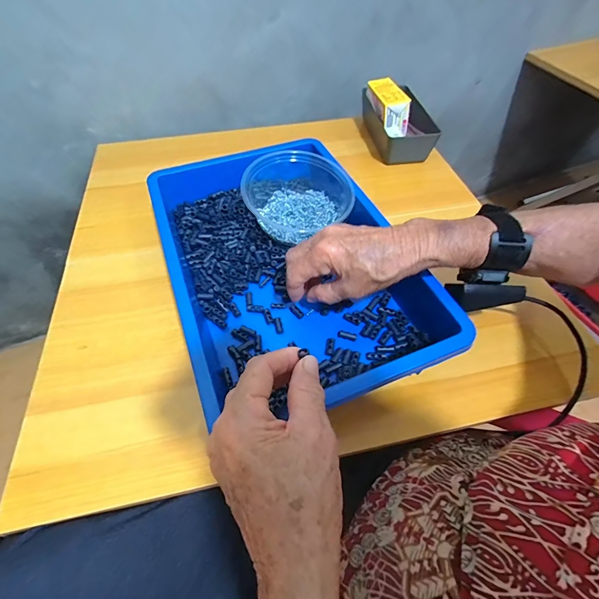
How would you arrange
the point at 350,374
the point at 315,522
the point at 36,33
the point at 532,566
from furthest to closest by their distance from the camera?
the point at 36,33, the point at 350,374, the point at 532,566, the point at 315,522

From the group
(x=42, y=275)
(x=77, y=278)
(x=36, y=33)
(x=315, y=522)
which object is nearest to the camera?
(x=315, y=522)

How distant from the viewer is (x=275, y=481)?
167 mm

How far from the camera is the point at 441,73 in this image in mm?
864

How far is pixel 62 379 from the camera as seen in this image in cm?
33.9

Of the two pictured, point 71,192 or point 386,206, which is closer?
point 386,206

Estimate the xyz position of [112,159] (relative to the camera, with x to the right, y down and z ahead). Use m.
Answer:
(-0.318, -0.238, 0.557)

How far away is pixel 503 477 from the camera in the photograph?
0.232 meters

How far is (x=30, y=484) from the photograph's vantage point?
28.2 cm

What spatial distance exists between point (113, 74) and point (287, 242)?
431 millimetres

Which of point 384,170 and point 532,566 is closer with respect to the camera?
point 532,566

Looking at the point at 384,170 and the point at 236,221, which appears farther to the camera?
the point at 384,170

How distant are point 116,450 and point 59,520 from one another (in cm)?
6.1

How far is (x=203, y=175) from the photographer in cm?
45.0

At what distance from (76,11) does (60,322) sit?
1.460ft

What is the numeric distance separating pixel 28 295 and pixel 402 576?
0.958m

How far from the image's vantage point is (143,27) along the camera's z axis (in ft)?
1.662

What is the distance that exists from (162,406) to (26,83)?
55.3cm

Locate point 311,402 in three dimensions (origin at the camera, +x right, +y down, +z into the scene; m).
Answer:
(0.007, 0.063, 0.199)

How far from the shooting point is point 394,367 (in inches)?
11.19

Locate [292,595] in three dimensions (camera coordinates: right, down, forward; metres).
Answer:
(-0.003, 0.137, 0.152)

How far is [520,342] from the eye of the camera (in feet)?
1.180

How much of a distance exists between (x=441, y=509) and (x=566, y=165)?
5.667ft
